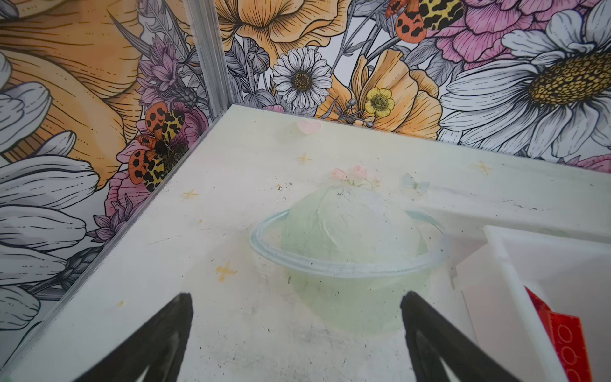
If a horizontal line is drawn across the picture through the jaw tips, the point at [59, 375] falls below it.
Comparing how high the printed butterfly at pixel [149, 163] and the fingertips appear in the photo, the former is higher.
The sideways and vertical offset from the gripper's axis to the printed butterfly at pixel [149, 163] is 252 mm left and 46 mm down.
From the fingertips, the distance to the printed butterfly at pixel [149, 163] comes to 378 mm.
